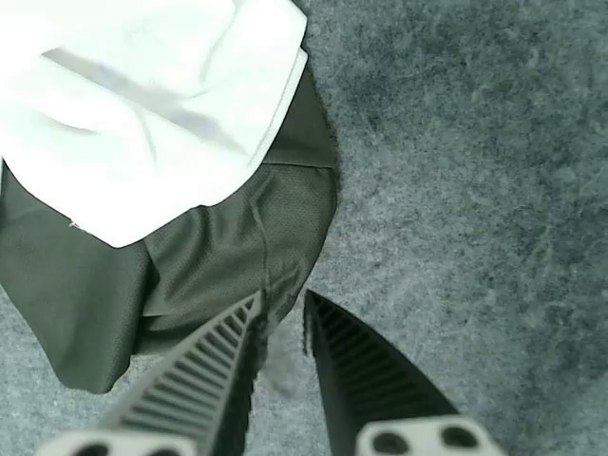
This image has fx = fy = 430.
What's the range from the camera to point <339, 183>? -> 20.8cm
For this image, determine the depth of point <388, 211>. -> 21.1cm
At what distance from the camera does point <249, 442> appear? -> 25.5cm
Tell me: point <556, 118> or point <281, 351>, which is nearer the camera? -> point <556, 118>
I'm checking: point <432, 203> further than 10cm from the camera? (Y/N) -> Y
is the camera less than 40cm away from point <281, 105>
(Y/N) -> Y
